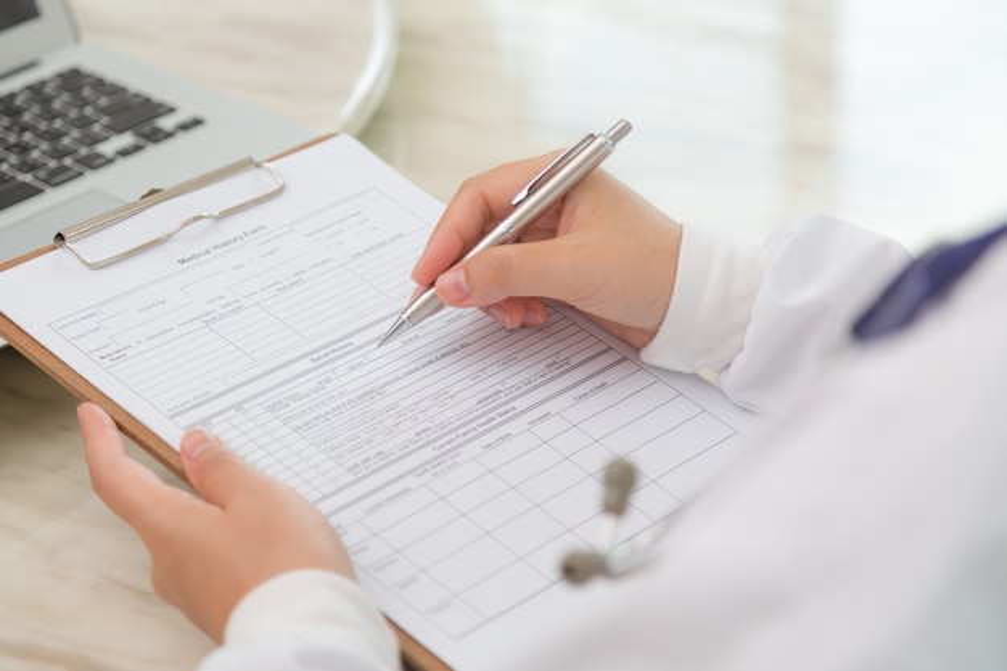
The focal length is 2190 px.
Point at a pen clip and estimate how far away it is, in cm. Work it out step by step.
Position in the image: (552, 169)
Edges: (510, 203), (594, 134)
Size in pixels = sqrt((594 - 510)^2 + (203 - 134)^2) = 109 px
Real size ≈ 4.4 cm
Depth = focal length * real size / size in pixels = 2190 * 4.4 / 109 = 88.4 cm
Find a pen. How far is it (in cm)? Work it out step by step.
Position in the image: (523, 209)
Edges: (378, 345), (623, 119)
Size in pixels = sqrt((623 - 378)^2 + (345 - 119)^2) = 333 px
Real size ≈ 13.2 cm
Depth = focal length * real size / size in pixels = 2190 * 13.2 / 333 = 86.8 cm
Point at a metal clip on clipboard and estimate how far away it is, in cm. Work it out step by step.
Position in the image: (163, 197)
Edges: (57, 245), (277, 171)
Size in pixels = sqrt((277 - 57)^2 + (245 - 171)^2) = 232 px
Real size ≈ 9.5 cm
Depth = focal length * real size / size in pixels = 2190 * 9.5 / 232 = 89.7 cm
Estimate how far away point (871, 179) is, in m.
1.084
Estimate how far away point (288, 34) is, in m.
1.150
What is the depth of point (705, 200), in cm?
106.1
